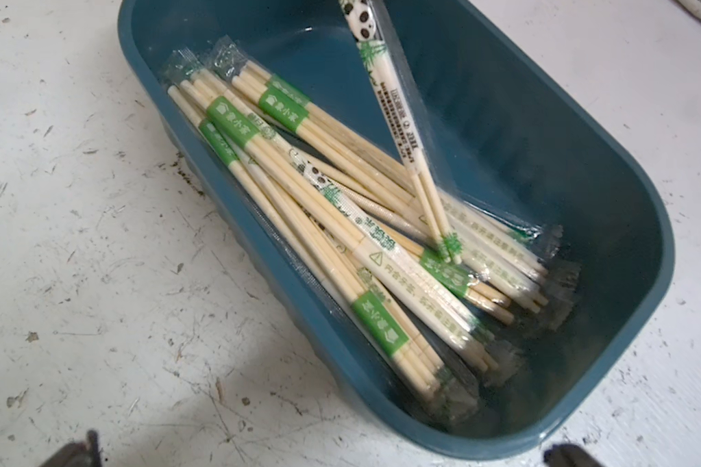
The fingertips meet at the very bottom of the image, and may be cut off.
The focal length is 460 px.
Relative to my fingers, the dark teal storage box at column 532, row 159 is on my right.
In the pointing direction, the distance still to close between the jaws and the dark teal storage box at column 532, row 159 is 6.8 in.
